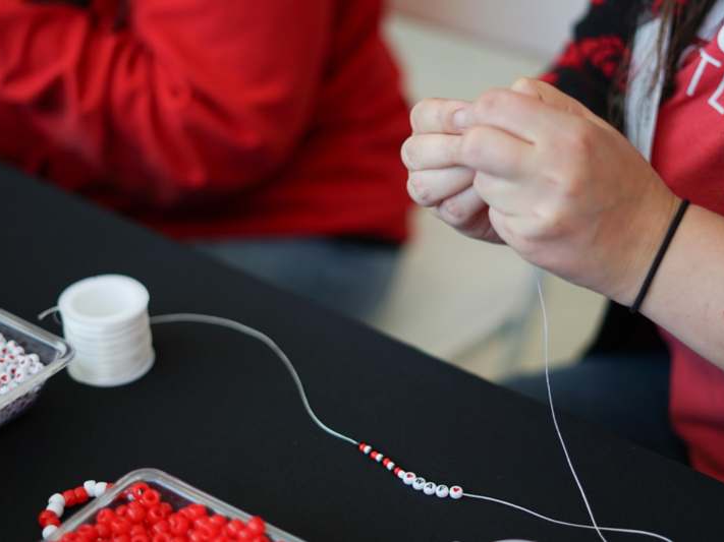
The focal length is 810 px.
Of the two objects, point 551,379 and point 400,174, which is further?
point 400,174

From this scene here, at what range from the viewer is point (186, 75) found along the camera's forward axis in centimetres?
104

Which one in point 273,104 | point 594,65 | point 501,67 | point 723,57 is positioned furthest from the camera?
point 501,67

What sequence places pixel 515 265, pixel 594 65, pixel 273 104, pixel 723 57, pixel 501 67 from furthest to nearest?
pixel 501 67, pixel 515 265, pixel 273 104, pixel 594 65, pixel 723 57

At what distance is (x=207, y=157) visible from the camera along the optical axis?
3.55 feet

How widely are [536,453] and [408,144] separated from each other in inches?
9.8

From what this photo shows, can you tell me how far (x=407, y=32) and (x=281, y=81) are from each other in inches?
41.2

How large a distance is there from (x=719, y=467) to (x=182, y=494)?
0.53 m

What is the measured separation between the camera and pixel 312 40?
1065mm

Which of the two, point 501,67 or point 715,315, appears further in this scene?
point 501,67

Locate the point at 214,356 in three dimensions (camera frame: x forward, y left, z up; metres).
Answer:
(0.67, 0.12, -0.07)

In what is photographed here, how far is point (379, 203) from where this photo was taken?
3.93ft

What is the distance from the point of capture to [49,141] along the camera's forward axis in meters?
1.13

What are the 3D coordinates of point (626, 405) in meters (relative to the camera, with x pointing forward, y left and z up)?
(0.90, -0.29, -0.15)

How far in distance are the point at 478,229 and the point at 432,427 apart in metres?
0.16

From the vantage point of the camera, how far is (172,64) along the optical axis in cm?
105

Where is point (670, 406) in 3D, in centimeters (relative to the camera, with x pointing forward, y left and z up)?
(86, -33, -14)

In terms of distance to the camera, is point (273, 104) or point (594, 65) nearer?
point (594, 65)

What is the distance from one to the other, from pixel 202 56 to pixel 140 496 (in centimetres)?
67

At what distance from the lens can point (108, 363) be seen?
0.62 metres

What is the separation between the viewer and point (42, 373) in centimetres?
59

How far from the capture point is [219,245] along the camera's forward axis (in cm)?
118

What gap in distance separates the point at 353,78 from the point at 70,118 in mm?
401
